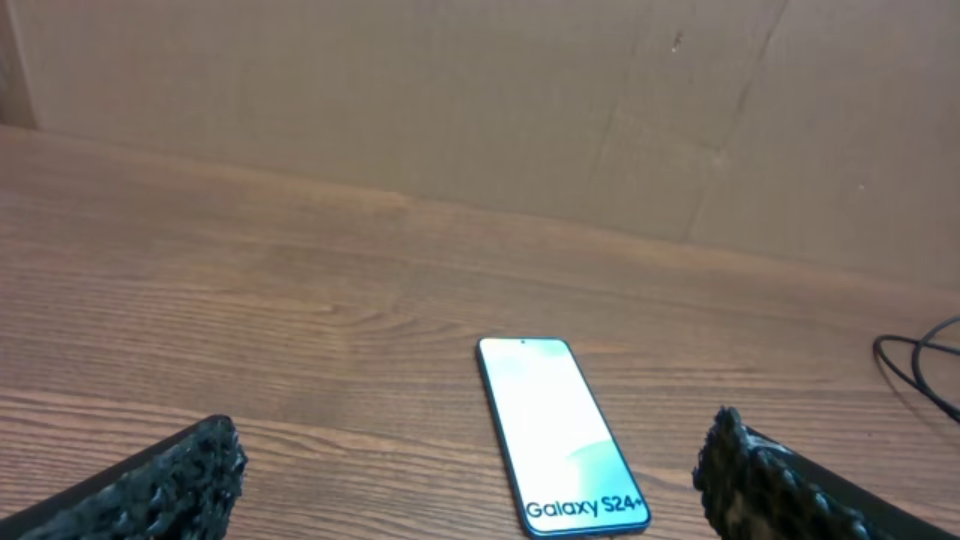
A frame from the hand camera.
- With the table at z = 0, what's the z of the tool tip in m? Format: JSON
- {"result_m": 0.167}
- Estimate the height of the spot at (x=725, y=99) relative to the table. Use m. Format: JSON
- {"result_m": 0.174}
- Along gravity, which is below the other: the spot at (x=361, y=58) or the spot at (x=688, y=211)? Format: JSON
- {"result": "spot at (x=688, y=211)"}
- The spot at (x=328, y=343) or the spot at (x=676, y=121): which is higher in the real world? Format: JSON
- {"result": "spot at (x=676, y=121)"}
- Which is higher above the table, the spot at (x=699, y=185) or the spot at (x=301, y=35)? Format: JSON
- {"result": "spot at (x=301, y=35)"}
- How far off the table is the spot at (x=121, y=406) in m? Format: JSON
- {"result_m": 0.000}
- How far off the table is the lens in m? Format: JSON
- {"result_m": 0.244}
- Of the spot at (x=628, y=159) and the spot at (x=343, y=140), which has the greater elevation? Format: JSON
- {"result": "spot at (x=628, y=159)"}
